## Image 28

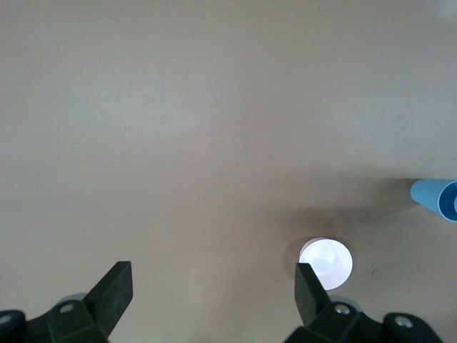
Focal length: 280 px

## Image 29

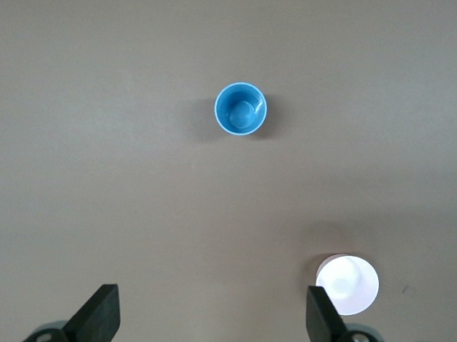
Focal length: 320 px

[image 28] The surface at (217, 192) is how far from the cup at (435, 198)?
44.2 centimeters

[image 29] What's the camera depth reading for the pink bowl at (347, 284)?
62.7 centimeters

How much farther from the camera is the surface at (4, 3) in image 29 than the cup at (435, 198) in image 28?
8.8 centimeters

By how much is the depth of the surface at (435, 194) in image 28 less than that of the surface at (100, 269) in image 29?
12.1 centimeters

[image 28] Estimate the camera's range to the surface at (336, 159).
62.5 centimeters

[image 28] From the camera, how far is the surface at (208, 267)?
66.5 centimeters

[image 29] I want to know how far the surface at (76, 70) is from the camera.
62.3 centimeters

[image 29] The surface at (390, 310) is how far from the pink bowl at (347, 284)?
11.2 centimeters

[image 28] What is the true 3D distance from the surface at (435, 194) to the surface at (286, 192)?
29.0 centimeters

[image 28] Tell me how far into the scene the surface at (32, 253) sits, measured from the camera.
67.2 centimeters

